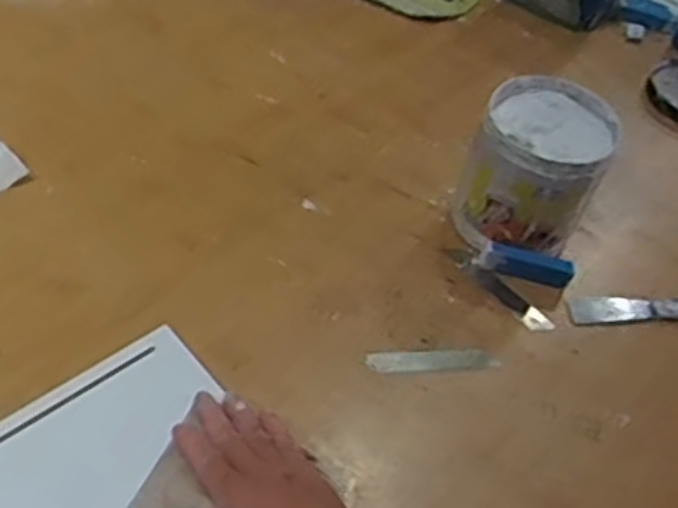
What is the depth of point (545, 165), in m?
0.639
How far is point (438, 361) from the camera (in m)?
0.634
